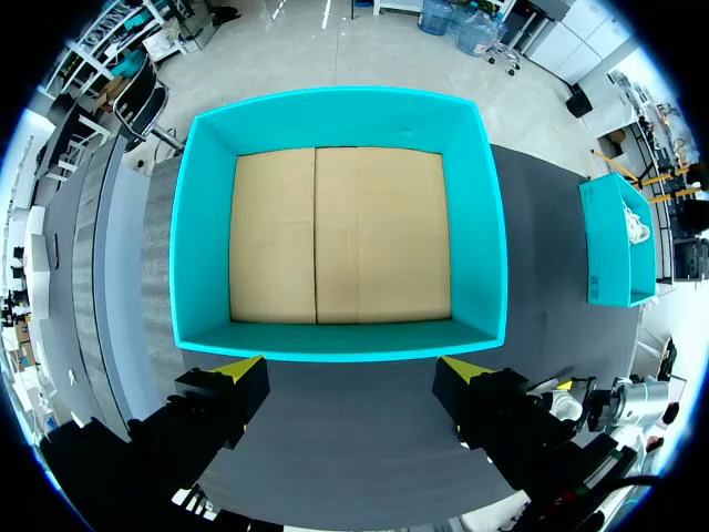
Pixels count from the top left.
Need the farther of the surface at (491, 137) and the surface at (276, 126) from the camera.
The surface at (491, 137).
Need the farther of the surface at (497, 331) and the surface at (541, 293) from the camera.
The surface at (541, 293).
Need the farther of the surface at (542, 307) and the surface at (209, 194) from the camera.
The surface at (542, 307).
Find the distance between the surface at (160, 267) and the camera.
Approx. 0.349 m.
